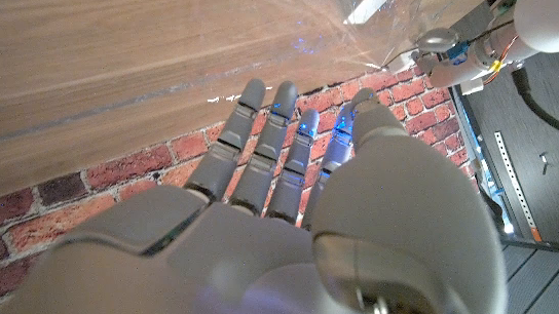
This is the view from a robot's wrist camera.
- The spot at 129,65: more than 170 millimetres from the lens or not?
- Yes
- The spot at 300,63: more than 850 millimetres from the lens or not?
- No
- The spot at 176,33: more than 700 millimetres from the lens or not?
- No
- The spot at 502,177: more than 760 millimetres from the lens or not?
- Yes
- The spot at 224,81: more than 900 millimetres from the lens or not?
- No
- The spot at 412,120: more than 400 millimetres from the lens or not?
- Yes
